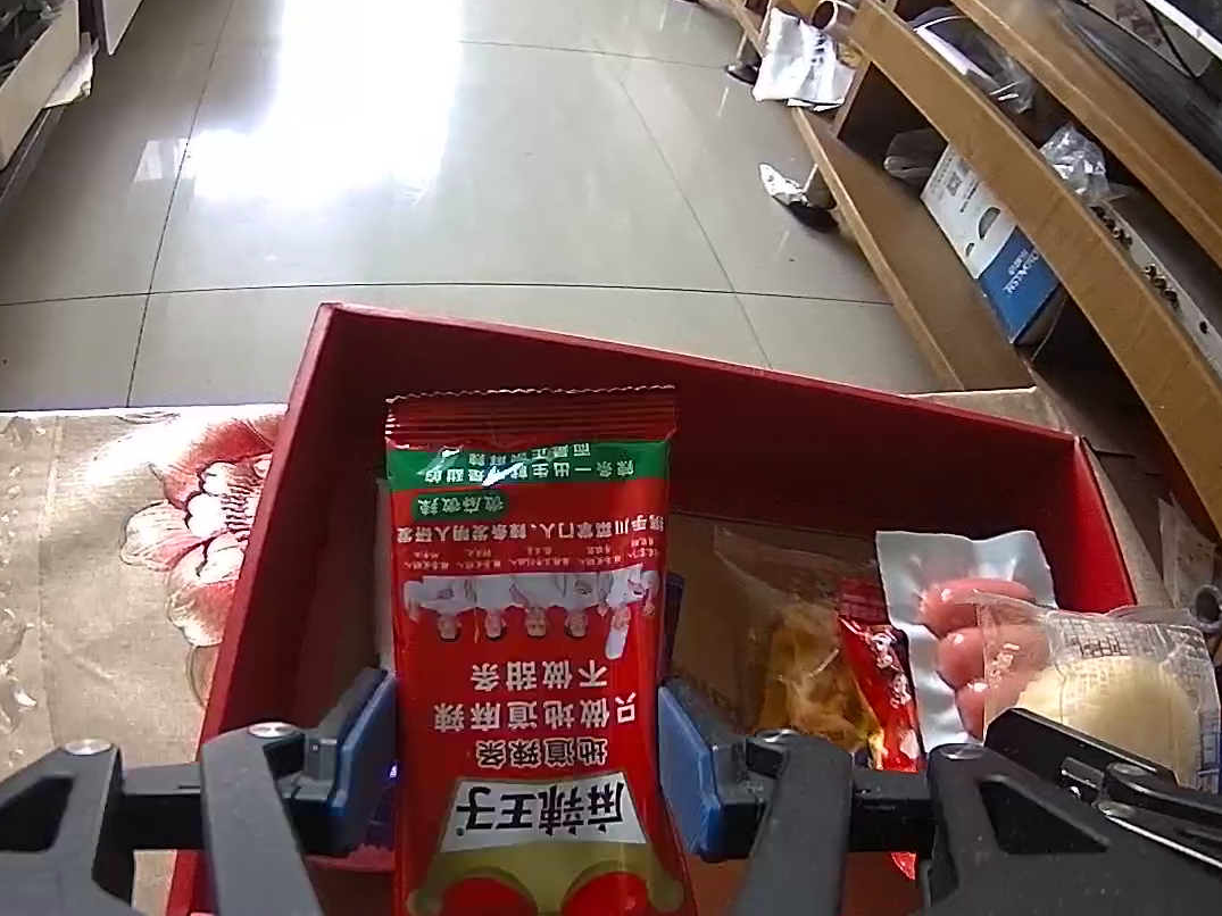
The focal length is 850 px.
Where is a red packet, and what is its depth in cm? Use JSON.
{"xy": [531, 651], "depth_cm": 14.7}
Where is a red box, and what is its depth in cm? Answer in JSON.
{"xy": [630, 356], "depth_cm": 25.6}
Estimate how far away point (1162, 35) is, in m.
0.662
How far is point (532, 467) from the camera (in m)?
0.158
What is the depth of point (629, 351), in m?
0.256
